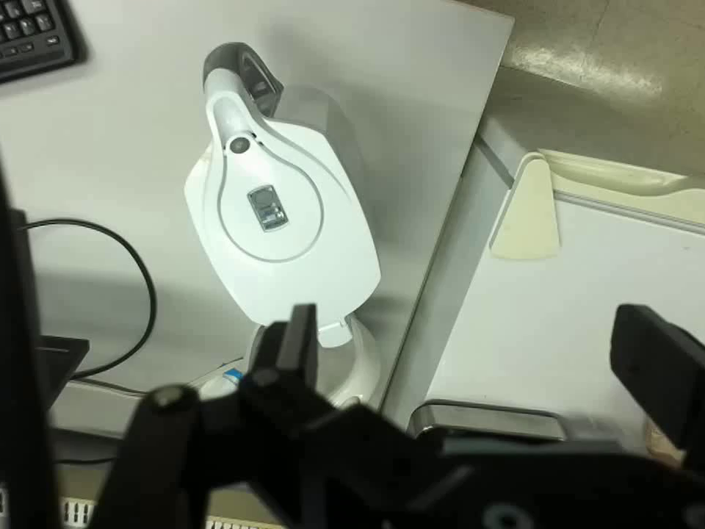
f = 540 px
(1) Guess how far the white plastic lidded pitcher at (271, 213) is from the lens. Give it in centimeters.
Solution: 46.1
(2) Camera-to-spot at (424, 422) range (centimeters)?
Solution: 76.4
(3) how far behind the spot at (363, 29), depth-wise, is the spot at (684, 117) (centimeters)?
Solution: 82.9
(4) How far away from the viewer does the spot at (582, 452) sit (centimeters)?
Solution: 9.7
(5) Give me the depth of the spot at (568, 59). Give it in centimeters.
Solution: 142.3
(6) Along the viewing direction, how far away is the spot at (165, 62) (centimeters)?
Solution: 68.0
